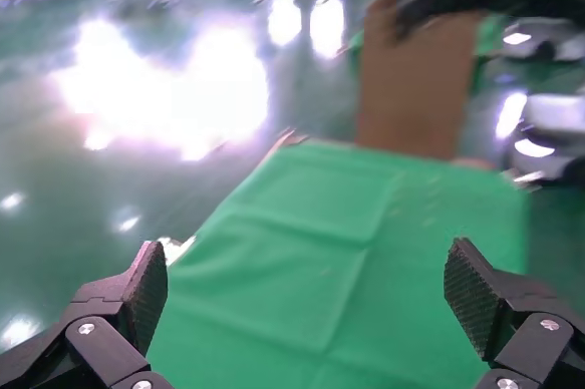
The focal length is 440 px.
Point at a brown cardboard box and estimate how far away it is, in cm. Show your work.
Location: (418, 69)
Endpoints: (360, 69), (469, 87)
Apparent size = √((469 − 360)² + (87 − 69)²) = 110 px
Actual size ≈ 33.5 cm
Distance = focal length × actual size ÷ apparent size = 440 × 33.5 ÷ 110 = 134.0 cm
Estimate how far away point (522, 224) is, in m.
0.853
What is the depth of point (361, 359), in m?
0.609
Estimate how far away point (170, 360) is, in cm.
59.7
